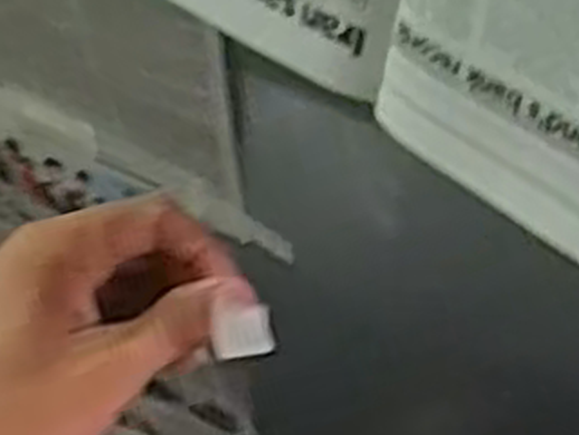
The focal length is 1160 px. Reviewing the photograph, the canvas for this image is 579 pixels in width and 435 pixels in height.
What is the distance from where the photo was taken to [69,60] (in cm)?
73.7

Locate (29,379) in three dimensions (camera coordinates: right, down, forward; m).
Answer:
(-0.090, 0.056, 0.414)

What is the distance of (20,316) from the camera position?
423 mm

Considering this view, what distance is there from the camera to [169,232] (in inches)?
17.70

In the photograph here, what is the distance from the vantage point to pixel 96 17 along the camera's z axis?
0.68 m

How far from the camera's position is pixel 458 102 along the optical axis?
16.29 inches

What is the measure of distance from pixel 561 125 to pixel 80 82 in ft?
1.45

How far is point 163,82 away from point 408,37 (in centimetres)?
28.9

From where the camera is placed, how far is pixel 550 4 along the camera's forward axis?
36.7cm

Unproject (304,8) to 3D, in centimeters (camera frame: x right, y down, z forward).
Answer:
(0.6, -8.5, 47.0)

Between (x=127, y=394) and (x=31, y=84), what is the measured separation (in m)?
0.41

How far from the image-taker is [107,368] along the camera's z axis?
0.42 metres

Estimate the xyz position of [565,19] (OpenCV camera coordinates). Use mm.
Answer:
(88, -63, 363)

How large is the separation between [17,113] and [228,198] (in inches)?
6.64

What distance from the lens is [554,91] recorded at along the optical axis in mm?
371

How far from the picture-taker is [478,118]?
1.334 feet
